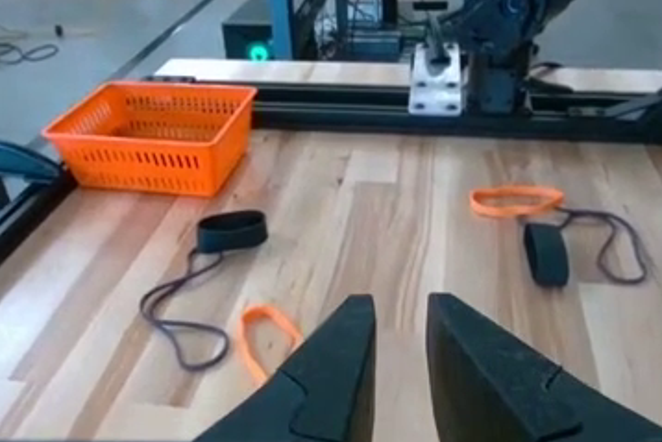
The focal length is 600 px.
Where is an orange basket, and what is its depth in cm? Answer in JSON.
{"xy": [176, 122], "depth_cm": 57.8}
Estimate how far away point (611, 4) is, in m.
3.519
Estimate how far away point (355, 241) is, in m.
0.444
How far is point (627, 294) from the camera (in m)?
0.387
